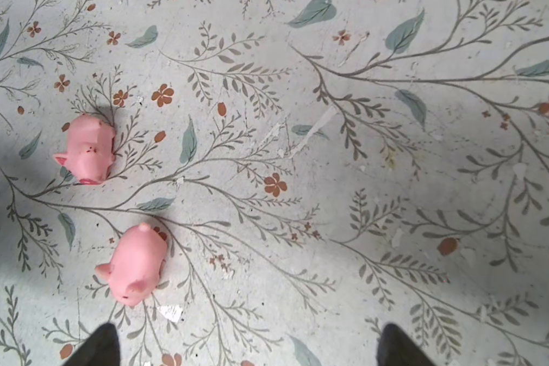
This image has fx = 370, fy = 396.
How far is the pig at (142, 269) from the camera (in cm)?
22.2
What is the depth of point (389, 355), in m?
0.09
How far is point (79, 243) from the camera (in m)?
0.26
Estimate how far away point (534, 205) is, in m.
0.20
